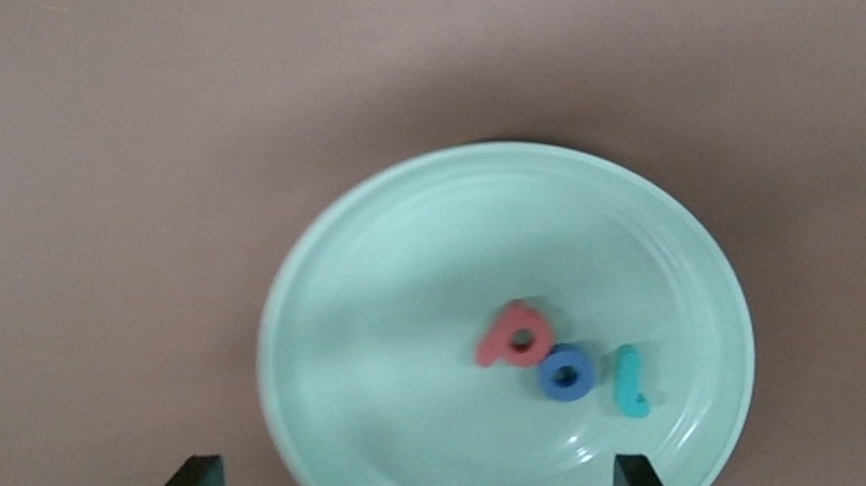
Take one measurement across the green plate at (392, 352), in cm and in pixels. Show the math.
Actual size ≈ 19.7 cm
Edges: (257, 361), (754, 361)
Apparent size = 754 − 257 = 497 px
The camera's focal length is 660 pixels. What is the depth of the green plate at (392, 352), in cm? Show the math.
Distance from the camera = focal length × actual size / apparent size = 660 × 19.7 / 497 = 26.2 cm
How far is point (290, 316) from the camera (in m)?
0.266
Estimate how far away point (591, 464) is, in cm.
29.5
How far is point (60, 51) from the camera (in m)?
0.261
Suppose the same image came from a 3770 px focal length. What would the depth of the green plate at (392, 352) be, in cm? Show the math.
Distance from the camera = focal length × actual size / apparent size = 3770 × 19.7 / 497 = 149.4 cm
